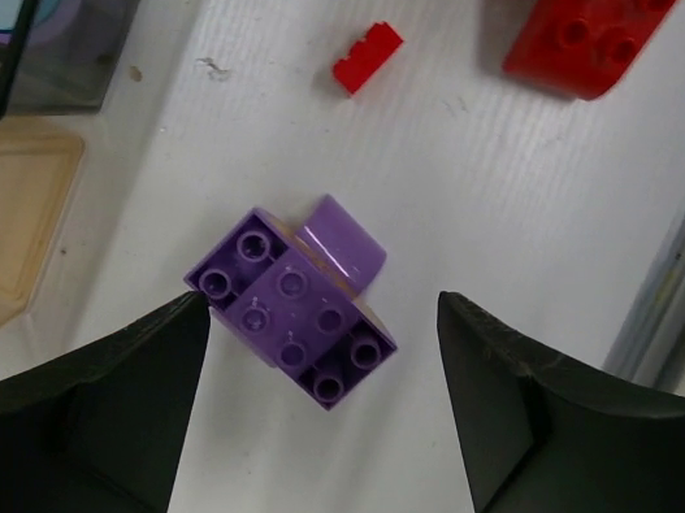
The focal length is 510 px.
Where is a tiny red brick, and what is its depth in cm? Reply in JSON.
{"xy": [364, 55], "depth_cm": 16.3}
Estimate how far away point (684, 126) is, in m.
0.186
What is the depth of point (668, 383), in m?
0.209
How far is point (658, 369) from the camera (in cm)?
20.9
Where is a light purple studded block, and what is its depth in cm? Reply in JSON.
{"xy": [298, 325], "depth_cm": 15.5}
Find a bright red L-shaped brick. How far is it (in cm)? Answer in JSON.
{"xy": [595, 1], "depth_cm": 14.5}
